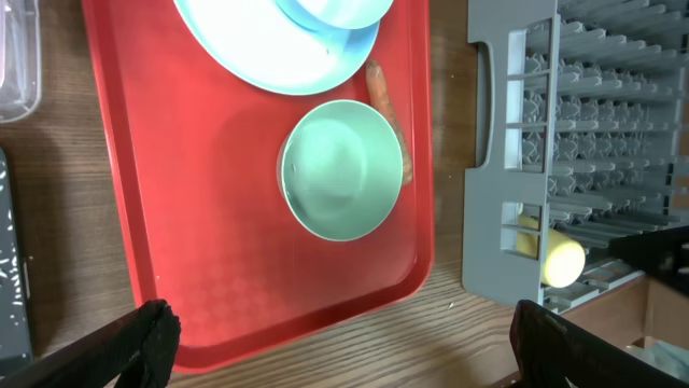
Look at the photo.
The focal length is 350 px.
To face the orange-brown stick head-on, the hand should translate 1.2 inches to the right and 0.8 inches up.
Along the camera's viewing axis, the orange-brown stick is 13.3 inches out.
